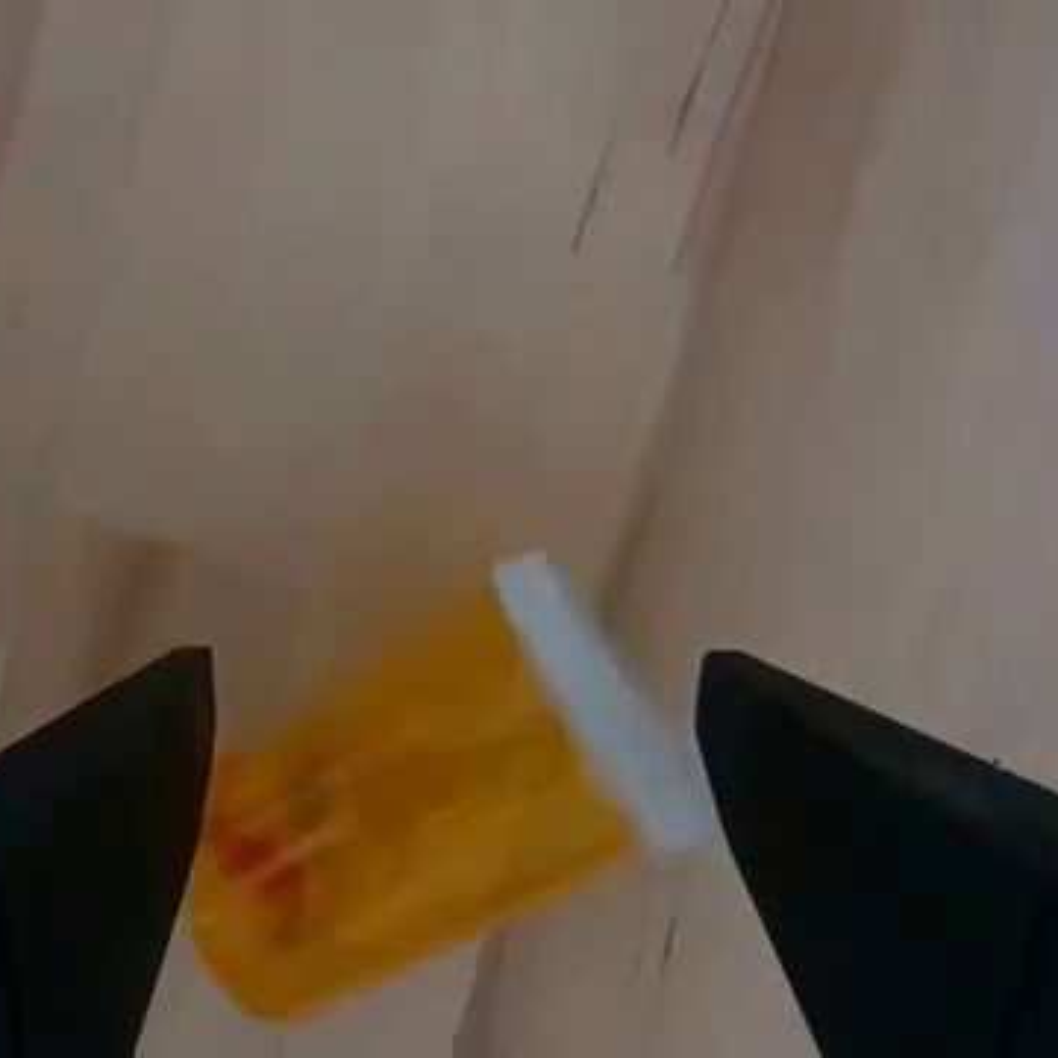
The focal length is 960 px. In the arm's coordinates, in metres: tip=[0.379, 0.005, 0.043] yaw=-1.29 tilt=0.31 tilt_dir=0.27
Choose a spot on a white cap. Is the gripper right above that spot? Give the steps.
White cap: at (603, 706)
Where the gripper would land: (450, 642)
Error right in the picture: about 0.025 m
Error up in the picture: about -0.011 m
Picture right, in the arm's axes = (cos(yaw), sin(yaw)) = (cos(-1.29), sin(-1.29)) = (0.277, -0.961)
Picture up, in the arm's axes = (-sin(yaw), cos(yaw)) = (0.961, 0.277)
Move = error right * picture right + error up * picture up = 0.025 * (0.277, -0.961) + (-0.011) * (0.961, 0.277) = (-0.004, -0.027) m
Target = tip + move = (0.379, 0.005) + (-0.004, -0.027) = (0.375, -0.022) m
Length of the move = sqrt((-0.004)^2 + (-0.027)^2) = 0.027 m
Lined up (within 0.02 m)? 0.027 >= 0.02, so no
